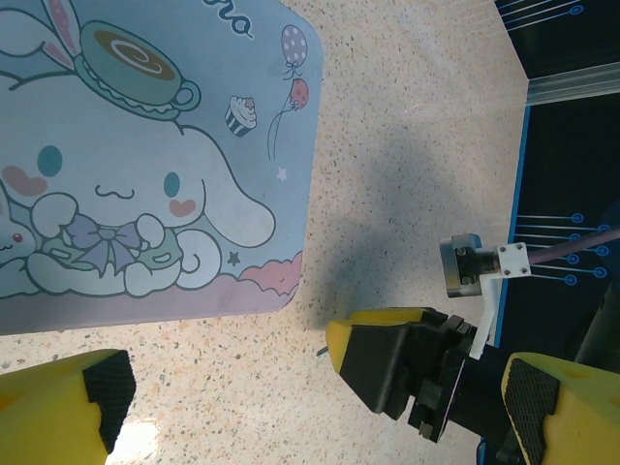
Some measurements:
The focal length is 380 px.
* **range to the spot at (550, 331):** 650 mm
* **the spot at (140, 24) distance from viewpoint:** 114 mm
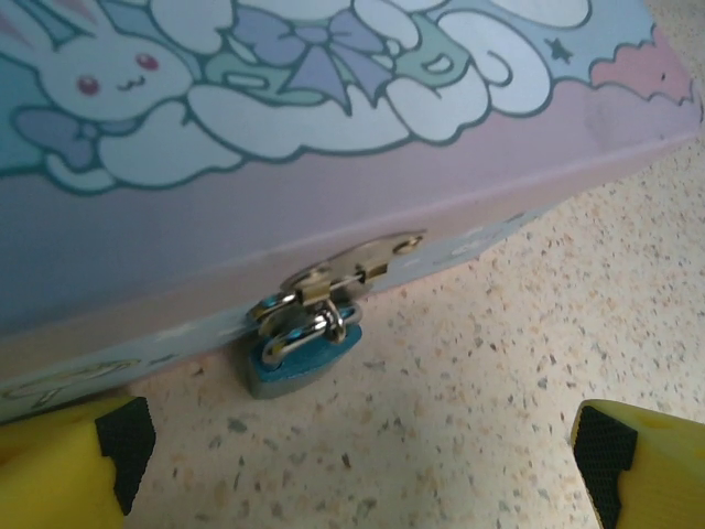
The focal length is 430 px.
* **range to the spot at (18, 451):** 70 mm
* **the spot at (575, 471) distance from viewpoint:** 133 mm
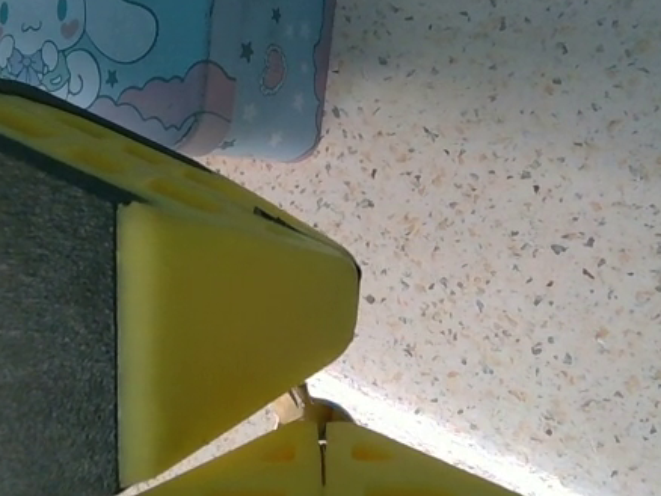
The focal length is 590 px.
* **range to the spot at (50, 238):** 62 mm
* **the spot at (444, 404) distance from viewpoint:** 217 mm
